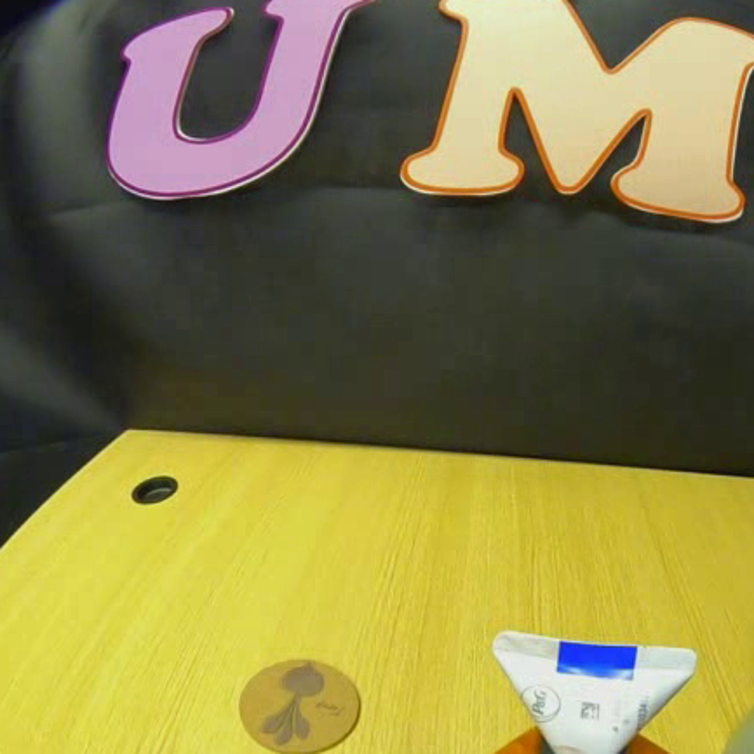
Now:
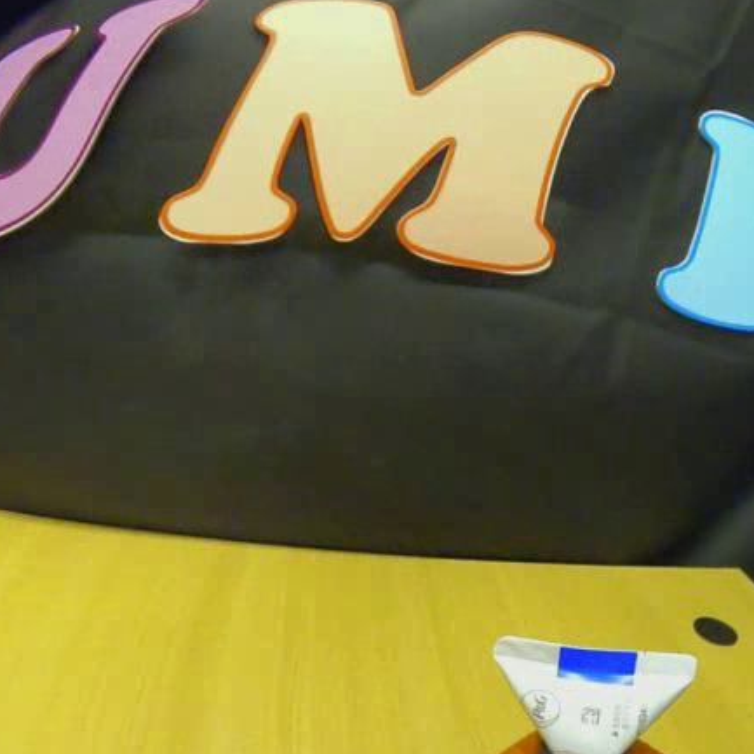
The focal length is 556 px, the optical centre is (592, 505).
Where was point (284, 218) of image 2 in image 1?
[514, 175]
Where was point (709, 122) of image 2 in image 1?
out of view
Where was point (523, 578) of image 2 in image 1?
[722, 490]
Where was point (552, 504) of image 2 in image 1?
[749, 425]
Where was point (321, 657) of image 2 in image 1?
[557, 544]
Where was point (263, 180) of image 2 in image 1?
[491, 143]
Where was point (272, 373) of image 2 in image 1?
[507, 306]
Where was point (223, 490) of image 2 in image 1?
[459, 408]
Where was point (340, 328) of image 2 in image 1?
[567, 268]
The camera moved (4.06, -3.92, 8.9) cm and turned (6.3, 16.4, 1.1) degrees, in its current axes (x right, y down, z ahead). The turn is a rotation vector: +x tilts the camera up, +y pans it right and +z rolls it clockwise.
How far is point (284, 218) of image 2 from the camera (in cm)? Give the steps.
Match in image 1: (514, 175)
Lens distortion: too large to triangulate
Depth by eye ≈ 35.9 cm
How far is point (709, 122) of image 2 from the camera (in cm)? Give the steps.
Match in image 1: out of view, so can't triangulate
Depth by eye ≈ 47.5 cm
